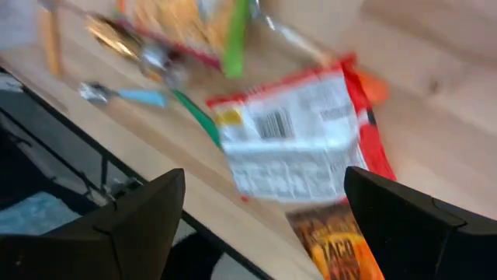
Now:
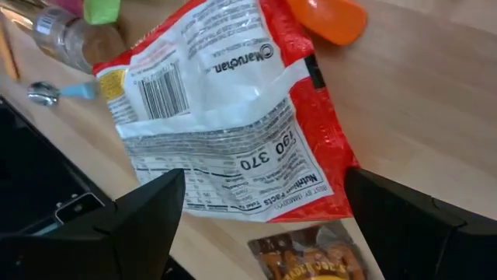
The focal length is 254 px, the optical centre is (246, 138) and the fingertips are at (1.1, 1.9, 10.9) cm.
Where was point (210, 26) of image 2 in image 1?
[321, 95]
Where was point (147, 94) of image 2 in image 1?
[261, 126]
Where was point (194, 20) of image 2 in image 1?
[309, 89]
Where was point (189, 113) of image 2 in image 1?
[296, 142]
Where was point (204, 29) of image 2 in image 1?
[316, 95]
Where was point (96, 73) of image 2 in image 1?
[213, 104]
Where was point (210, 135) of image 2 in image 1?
[310, 154]
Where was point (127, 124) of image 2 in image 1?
[239, 143]
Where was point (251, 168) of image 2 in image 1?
[335, 172]
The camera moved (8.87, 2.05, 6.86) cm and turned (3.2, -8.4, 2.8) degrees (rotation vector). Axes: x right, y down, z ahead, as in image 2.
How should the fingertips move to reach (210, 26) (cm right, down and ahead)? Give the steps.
Match in image 1: (321, 95)
Lens distortion: small
Corrected for the turn = (321, 95) rotated by (-3.2, 8.4, -2.8) degrees = (361, 103)
Shift in x = 361 - 210 = 151 px
Pixels from centre = 361 - 246 = 115 px
Depth = (focal length * move right - pixels from centre * move ahead) / shift = (254 * 8.87 - 115 * 6.86) / 151 = (2252.98 - 788.9) / 151 = 1464.08 / 151 = 9.7 cm
Right of the camera = (x - centre x) * depth / focal length = (210 - 246) * 9.7 / 254 = -1.4 cm
Down from the camera = (y - centre y) * depth / focal length = (26 - 138) * 9.7 / 254 = -4.3 cm
From the fingertips = (right, down, depth) - fingertips = (-1.4, -4.3, 9.7) - (1.1, 1.9, 10.9) = (-2.5, -6.2, -1.2) cm
Would the fingertips close on that exact spot? no
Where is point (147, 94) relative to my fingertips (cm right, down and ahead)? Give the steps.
Match in image 1: (261, 126)
Lens distortion: small
Corrected for the turn = (261, 126) rotated by (-3.2, 8.4, -2.8) degrees = (299, 138)
Shift in x = 299 - 147 = 152 px
Pixels from centre = 299 - 246 = 53 px
Depth = (focal length * move right - pixels from centre * move ahead) / shift = (254 * 8.87 - 53 * 6.86) / 152 = (2252.98 - 363.58) / 152 = 1889.4 / 152 = 12.4 cm
Right of the camera = (x - centre x) * depth / focal length = (147 - 246) * 12.4 / 254 = -4.8 cm
Down from the camera = (y - centre y) * depth / focal length = (94 - 138) * 12.4 / 254 = -2.1 cm
From the fingertips = (right, down, depth) - fingertips = (-4.8, -2.1, 12.4) - (1.1, 1.9, 10.9) = (-5.9, -4.0, 1.5) cm
Would the fingertips close on that exact spot? no
